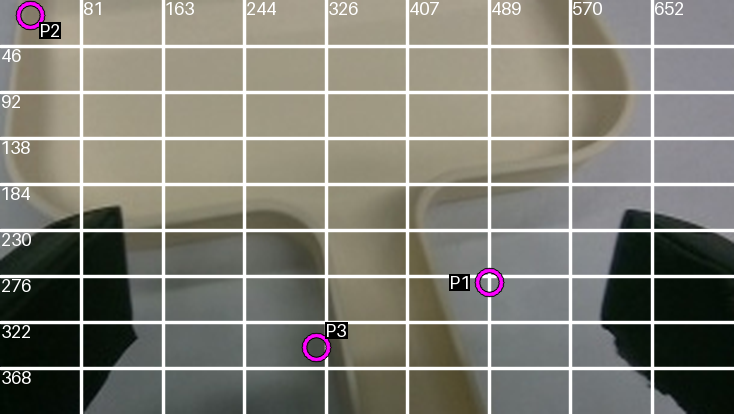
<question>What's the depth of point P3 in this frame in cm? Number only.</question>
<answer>13.1</answer>
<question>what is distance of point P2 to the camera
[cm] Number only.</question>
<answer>15.3</answer>
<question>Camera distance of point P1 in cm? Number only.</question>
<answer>14.2</answer>
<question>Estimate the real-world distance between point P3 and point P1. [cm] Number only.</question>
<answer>4.9</answer>
